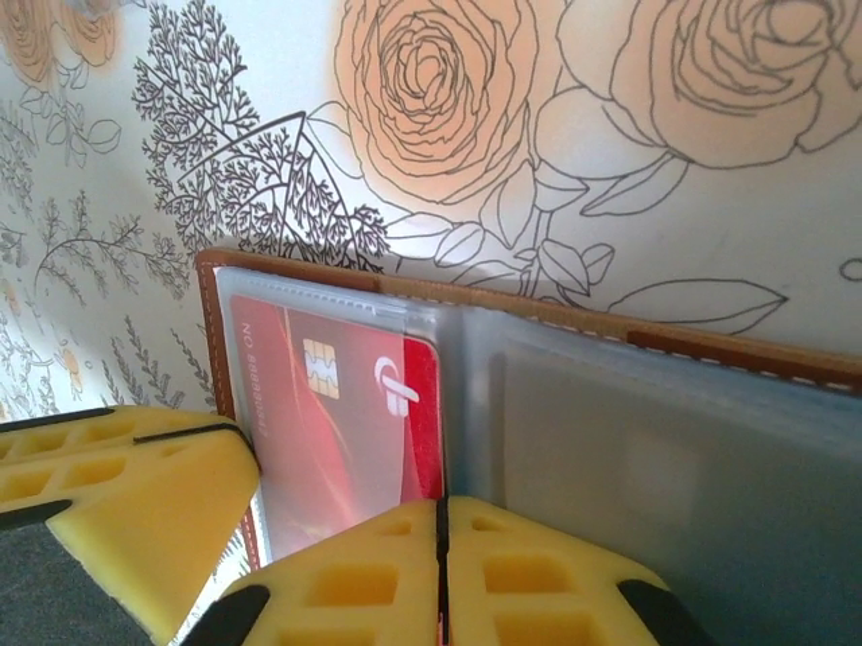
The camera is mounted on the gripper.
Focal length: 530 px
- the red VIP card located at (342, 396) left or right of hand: Left.
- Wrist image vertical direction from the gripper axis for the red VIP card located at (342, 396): Up.
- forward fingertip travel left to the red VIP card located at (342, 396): 0.02 metres.
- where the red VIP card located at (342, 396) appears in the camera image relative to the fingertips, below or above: Above.
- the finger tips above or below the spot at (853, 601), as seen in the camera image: Above.
